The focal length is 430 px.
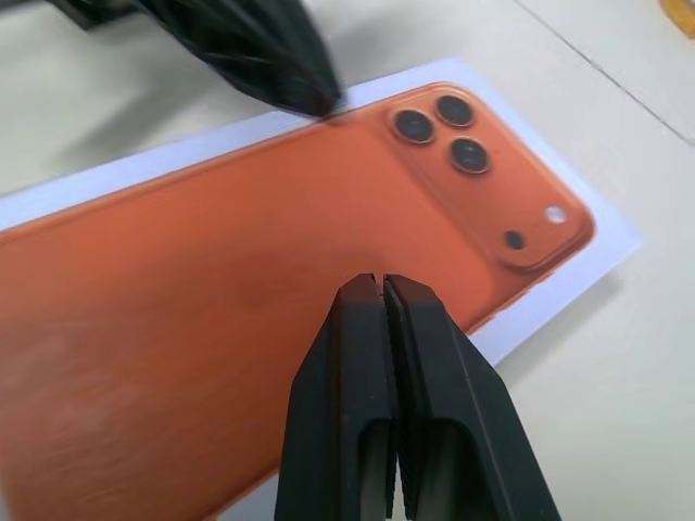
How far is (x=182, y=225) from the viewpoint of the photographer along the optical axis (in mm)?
107

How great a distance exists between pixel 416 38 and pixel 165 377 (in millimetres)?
200

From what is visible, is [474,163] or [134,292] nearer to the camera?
[134,292]

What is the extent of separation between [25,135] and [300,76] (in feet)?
0.320

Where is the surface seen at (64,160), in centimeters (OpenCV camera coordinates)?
(-9.3, -3.3, 14.2)

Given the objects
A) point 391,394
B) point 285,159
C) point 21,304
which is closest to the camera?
point 391,394

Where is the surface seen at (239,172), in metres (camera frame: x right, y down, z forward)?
(-0.029, -0.025, 0.119)

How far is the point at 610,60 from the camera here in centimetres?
24.6

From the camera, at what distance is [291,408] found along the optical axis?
63 millimetres

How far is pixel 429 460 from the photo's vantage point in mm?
61

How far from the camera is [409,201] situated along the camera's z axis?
12.9 centimetres

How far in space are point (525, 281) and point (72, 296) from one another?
117 mm

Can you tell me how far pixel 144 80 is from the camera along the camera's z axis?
162mm

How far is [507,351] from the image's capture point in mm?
116

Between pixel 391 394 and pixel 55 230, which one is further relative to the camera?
pixel 55 230

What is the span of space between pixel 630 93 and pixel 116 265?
268 mm

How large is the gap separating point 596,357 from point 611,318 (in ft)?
0.058

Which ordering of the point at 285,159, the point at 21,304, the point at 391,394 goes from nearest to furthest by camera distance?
the point at 391,394 → the point at 21,304 → the point at 285,159

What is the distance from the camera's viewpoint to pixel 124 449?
0.082m

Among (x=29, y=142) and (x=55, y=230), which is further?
(x=29, y=142)

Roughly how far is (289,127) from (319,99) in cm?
1.3

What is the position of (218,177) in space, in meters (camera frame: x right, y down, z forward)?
(-0.034, -0.023, 0.117)

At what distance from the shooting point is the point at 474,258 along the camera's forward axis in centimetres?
12.3
